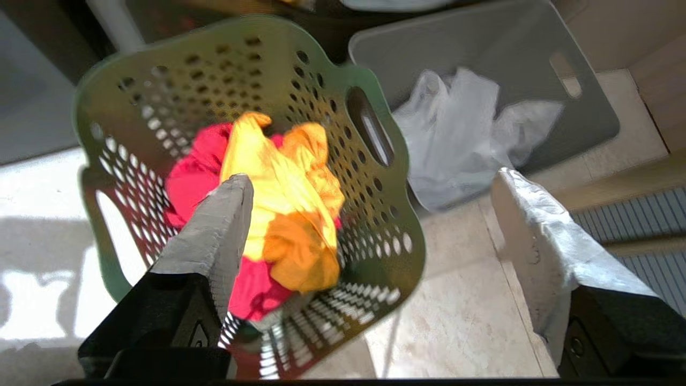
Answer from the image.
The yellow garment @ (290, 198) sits 50.0 centimeters from the camera.
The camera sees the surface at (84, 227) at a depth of 59.1 centimeters.
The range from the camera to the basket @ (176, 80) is 43.3 centimeters.
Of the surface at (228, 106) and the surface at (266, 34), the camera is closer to the surface at (266, 34).
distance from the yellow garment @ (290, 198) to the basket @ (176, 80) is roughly 21.0 centimeters
